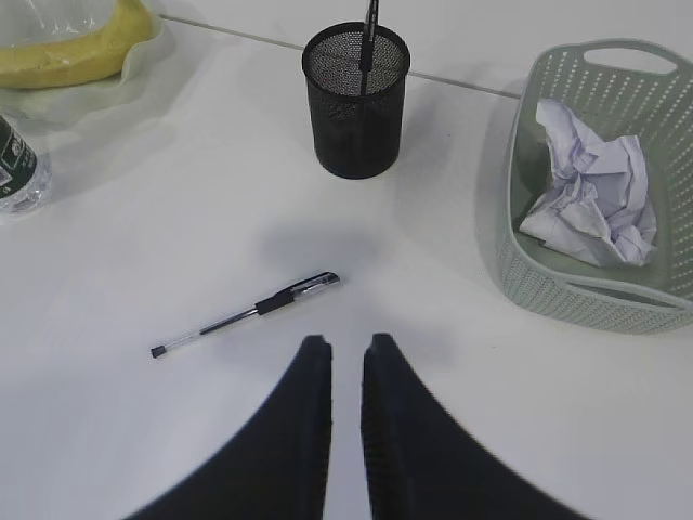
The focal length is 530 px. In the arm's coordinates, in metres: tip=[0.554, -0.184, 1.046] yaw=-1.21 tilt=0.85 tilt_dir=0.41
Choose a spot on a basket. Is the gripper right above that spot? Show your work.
Basket: at (648, 105)
Spot straight below the gripper: (356, 437)
Error right in the picture ~ 0.251 m
Error up in the picture ~ 0.259 m
Picture right, in the arm's axes = (cos(yaw), sin(yaw)) = (cos(-1.21), sin(-1.21)) = (0.353, -0.936)
Picture up, in the arm's axes = (-sin(yaw), cos(yaw)) = (0.936, 0.353)
Move = error right * picture right + error up * picture up = 0.251 * (0.353, -0.936) + 0.259 * (0.936, 0.353) = (0.331, -0.144) m
Goal = tip + move = (0.554, -0.184) + (0.331, -0.144) = (0.885, -0.328) m
Length of the move = sqrt(0.331**2 + (-0.144)**2) = 0.361 m
Lined up (within 0.02 m)? 0.361 >= 0.02, so no
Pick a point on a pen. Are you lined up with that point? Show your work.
Pen: at (316, 284)
Spot straight below the gripper: (356, 437)
Error right in the picture ~ -0.029 m
Error up in the picture ~ 0.115 m
Picture right, in the arm's axes = (cos(yaw), sin(yaw)) = (cos(-1.21), sin(-1.21)) = (0.353, -0.936)
Picture up, in the arm's axes = (-sin(yaw), cos(yaw)) = (0.936, 0.353)
Move = error right * picture right + error up * picture up = -0.029 * (0.353, -0.936) + 0.115 * (0.936, 0.353) = (0.097, 0.068) m
Goal = tip + move = (0.554, -0.184) + (0.097, 0.068) = (0.651, -0.116) m
Length of the move = sqrt(0.097**2 + 0.068**2) = 0.118 m
Lined up (within 0.02 m)? 0.118 >= 0.02, so no
